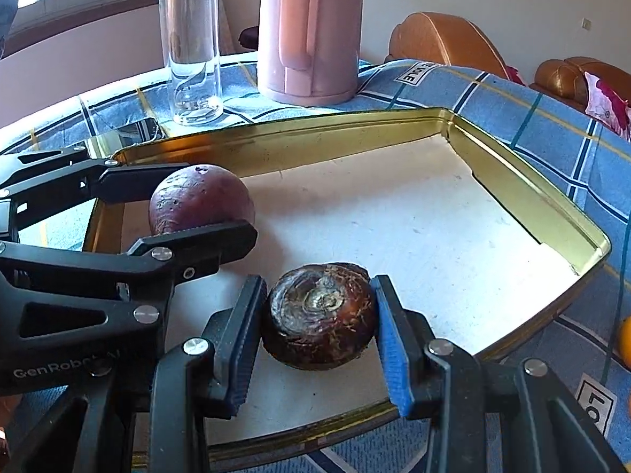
(1) Could you tell me whether the brown fruit near (x=321, y=317) would fit into a gap 2 cm wide?
a) Yes b) No
Solution: b)
(2) What's the distance to the tray from the camera position?
a) 19 cm b) 12 cm
Solution: b)
(3) How far away from the viewer does the brown fruit near (x=321, y=317) sit?
a) 5 cm b) 10 cm
Solution: b)
